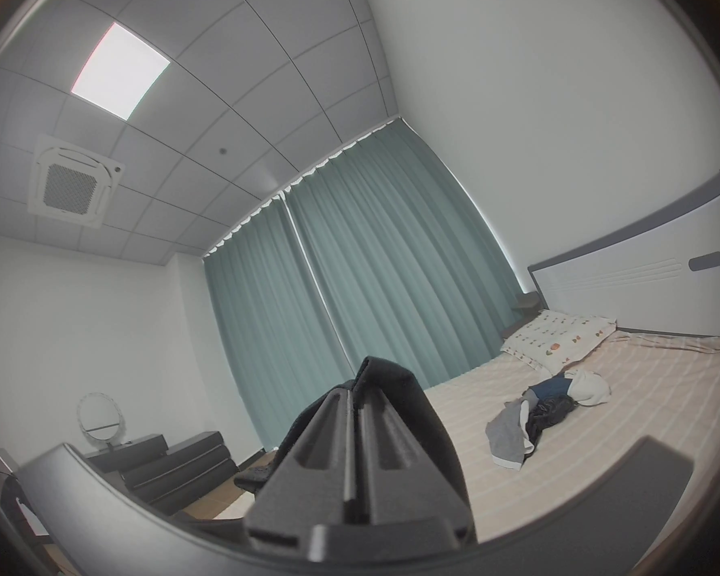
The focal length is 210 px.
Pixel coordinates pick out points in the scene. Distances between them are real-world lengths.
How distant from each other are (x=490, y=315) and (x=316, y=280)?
168.2cm

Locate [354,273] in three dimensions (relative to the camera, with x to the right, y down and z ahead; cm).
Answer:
(-5.1, -14.1, 202.0)

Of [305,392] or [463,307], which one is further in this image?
[305,392]

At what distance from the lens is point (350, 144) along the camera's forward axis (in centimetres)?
213.1

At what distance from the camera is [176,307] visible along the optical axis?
2170mm

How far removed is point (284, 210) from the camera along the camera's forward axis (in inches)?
91.40

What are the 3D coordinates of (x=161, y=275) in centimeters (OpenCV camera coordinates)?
(-285.2, -15.1, 227.0)

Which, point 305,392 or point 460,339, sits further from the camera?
point 305,392

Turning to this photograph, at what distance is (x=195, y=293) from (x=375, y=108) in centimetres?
319.2

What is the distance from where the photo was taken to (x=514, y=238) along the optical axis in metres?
1.345

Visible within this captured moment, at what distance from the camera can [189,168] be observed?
143.9cm

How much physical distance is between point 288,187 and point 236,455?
3.301 m

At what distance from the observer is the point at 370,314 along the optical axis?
6.405 feet

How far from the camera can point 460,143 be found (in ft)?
4.305

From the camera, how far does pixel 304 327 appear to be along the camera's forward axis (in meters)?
2.135

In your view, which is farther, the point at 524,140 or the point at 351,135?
the point at 351,135

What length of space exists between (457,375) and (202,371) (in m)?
2.742

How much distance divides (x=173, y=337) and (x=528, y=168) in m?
3.772

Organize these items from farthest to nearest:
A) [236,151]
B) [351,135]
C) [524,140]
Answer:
[351,135] → [236,151] → [524,140]

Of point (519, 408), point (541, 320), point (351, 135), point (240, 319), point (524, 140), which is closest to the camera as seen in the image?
point (519, 408)

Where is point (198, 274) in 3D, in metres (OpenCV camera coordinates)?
(-2.321, -0.172, 2.537)

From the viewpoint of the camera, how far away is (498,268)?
167.3cm

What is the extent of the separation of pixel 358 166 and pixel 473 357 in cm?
221.7
